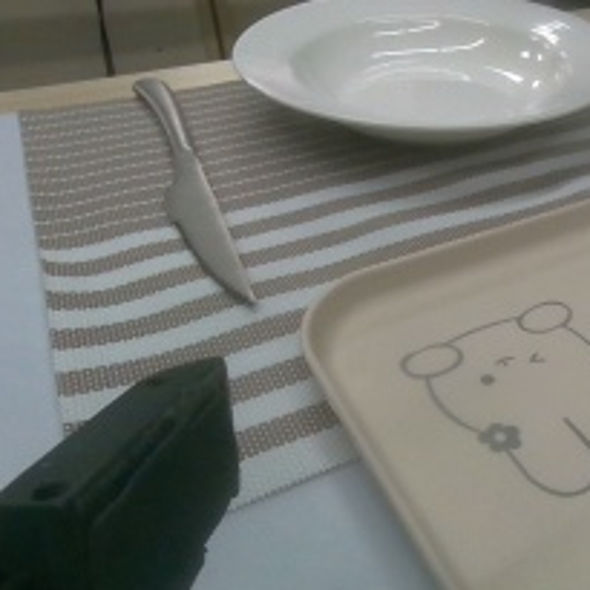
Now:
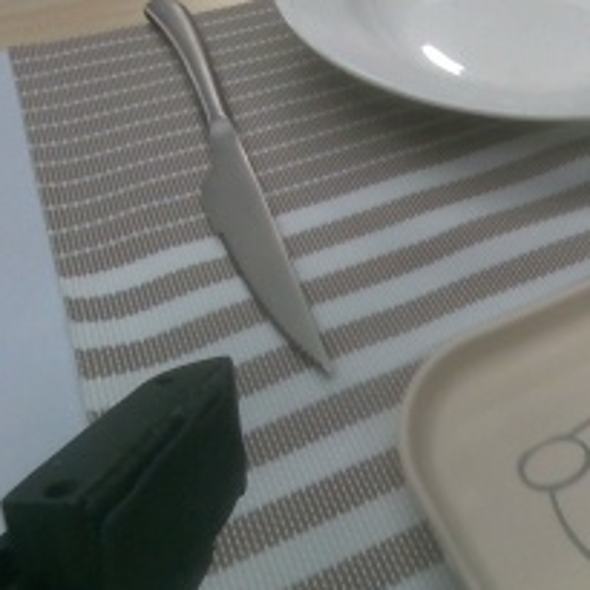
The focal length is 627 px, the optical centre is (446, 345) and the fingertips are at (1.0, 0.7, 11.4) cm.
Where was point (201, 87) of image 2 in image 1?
[172, 132]
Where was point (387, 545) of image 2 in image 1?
[288, 416]
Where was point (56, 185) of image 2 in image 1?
[45, 194]
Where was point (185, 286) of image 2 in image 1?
[143, 256]
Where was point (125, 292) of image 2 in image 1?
[93, 260]
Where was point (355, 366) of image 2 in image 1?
[276, 303]
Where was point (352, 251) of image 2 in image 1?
[284, 235]
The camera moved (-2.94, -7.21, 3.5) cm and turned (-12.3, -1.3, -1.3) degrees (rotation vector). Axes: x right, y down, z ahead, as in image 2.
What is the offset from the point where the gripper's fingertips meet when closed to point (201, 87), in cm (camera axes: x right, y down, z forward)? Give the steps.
Same point in image 1: (172, 132)
Lens distortion: small
Corrected for the turn = (172, 132) rotated by (12.3, 1.3, 1.3) degrees = (168, -36)
Disparity in y = -36 − 87 = -123 px
Pixels from centre = -36 − 345 = -381 px
Depth = (focal length × move down − pixels from centre × move ahead) ÷ disparity = (627 × (-7.21) − (-381) × 3.5) ÷ (-123) = (-4520.67 − (-1333.5)) ÷ (-123) = -3187.17 ÷ (-123) = 25.9 cm
Right of the camera ≈ -10.2 cm
Down from the camera ≈ -10.8 cm
From the fingertips = (right, down, depth) − fingertips = (-10.2, -10.8, 25.9) − (1.0, 0.7, 11.4) = (-11.2, -11.5, 14.5) cm
Between the fingers? no
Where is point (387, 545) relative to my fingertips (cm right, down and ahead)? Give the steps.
Same point in image 1: (288, 416)
Lens distortion: small
Corrected for the turn = (288, 416) rotated by (12.3, 1.3, 1.3) degrees = (303, 277)
Disparity in y = 277 − 545 = -268 px
Pixels from centre = 277 − 345 = -68 px
Depth = (focal length × move down − pixels from centre × move ahead) ÷ disparity = (627 × (-7.21) − (-68) × 3.5) ÷ (-268) = (-4520.67 − (-238)) ÷ (-268) = -4282.67 ÷ (-268) = 16.0 cm
Right of the camera = (x − centre x) × depth ÷ focal length = (387 − 446) × 16.0 ÷ 627 = -1.5 cm
Down from the camera = (y − centre y) × depth ÷ focal length = (545 − 345) × 16.0 ÷ 627 = 5.1 cm
From the fingertips = (right, down, depth) − fingertips = (-1.5, 5.1, 16.0) − (1.0, 0.7, 11.4) = (-2.5, 4.4, 4.6) cm
Between the fingers? no
